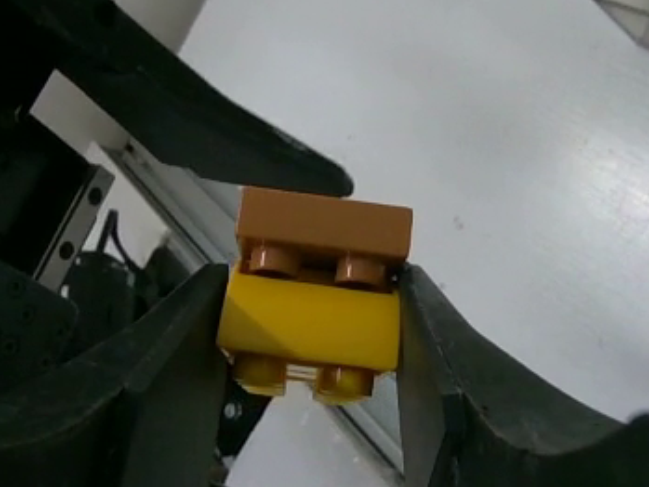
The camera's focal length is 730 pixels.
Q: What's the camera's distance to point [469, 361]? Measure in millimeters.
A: I'd say 94mm.
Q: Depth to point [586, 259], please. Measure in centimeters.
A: 39.3cm from the camera.
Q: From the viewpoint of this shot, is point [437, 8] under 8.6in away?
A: No
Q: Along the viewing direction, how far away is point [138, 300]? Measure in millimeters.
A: Somewhere near 554mm.
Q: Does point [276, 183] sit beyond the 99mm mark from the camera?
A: Yes
